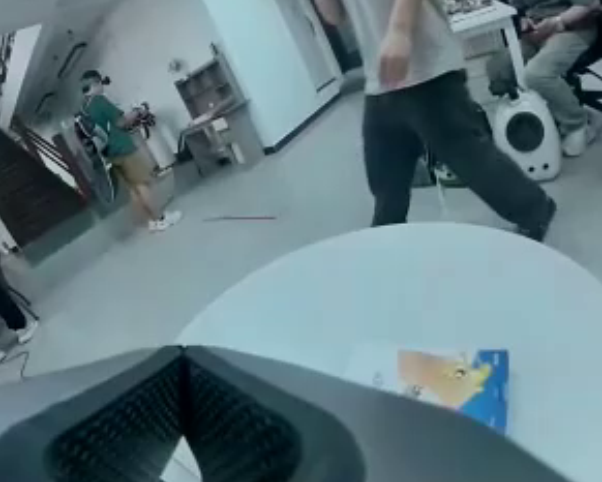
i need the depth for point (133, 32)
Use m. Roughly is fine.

2.98 meters

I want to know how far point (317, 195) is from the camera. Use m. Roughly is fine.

2.22 meters

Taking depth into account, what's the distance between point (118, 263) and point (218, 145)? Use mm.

1773 millimeters

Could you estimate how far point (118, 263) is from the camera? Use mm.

2400 millimeters

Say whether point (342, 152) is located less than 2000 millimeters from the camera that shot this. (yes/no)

No

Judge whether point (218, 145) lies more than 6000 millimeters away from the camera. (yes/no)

No

